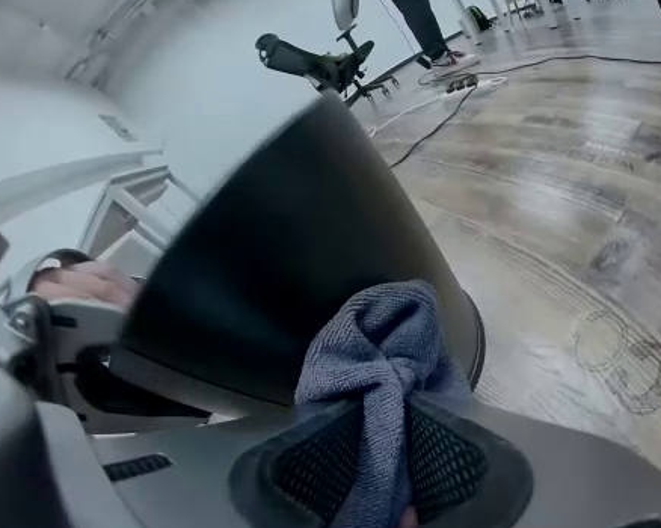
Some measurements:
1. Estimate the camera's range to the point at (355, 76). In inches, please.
72.0 inches
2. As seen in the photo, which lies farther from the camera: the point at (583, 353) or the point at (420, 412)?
the point at (583, 353)
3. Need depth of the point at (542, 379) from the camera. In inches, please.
5.3 inches
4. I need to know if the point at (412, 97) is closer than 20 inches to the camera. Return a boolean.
false
